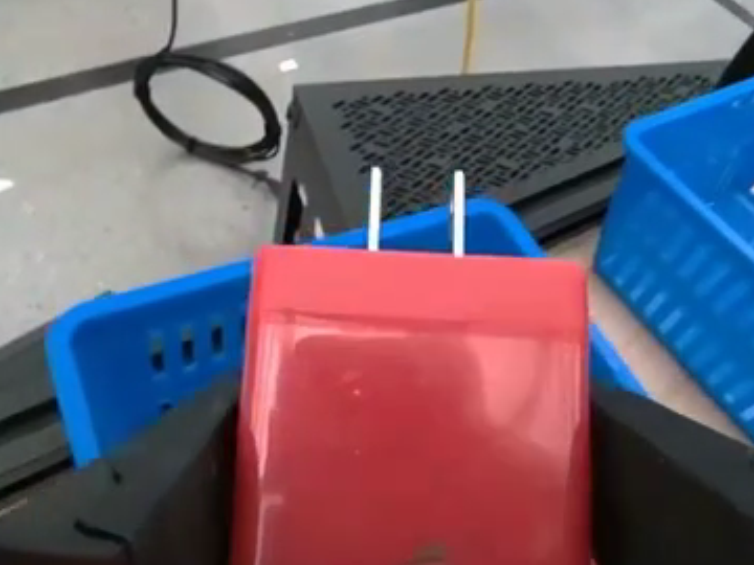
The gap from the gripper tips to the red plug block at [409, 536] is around 1.2 inches.
